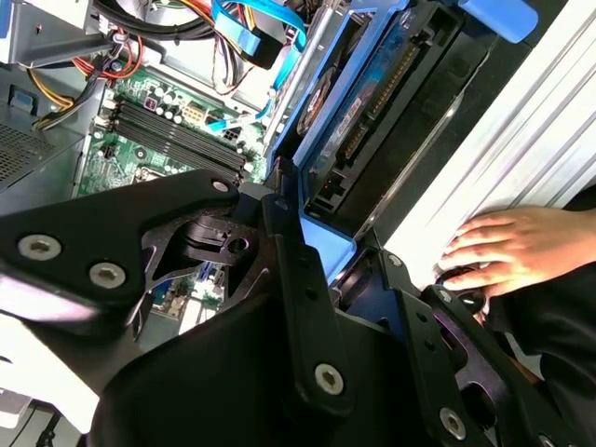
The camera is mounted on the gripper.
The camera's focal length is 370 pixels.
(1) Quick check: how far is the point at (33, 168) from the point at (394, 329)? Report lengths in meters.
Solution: 0.334 m.
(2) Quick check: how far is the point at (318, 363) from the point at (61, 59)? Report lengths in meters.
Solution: 0.276 m.
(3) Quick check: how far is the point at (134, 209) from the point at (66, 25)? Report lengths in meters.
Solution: 0.241 m.
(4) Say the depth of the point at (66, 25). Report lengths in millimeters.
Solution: 247 mm.
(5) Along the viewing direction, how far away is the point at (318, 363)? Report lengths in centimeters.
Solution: 6.6 cm.
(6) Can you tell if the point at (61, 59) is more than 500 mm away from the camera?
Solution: No.
